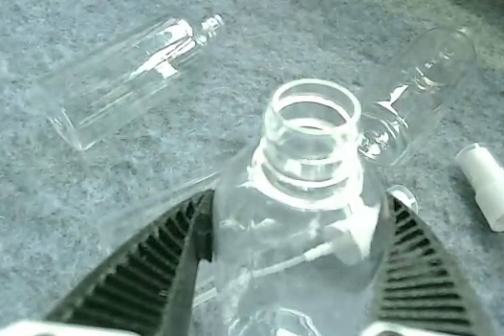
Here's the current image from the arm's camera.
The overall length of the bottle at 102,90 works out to 13.1 cm.
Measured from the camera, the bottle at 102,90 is 25.2 cm away.
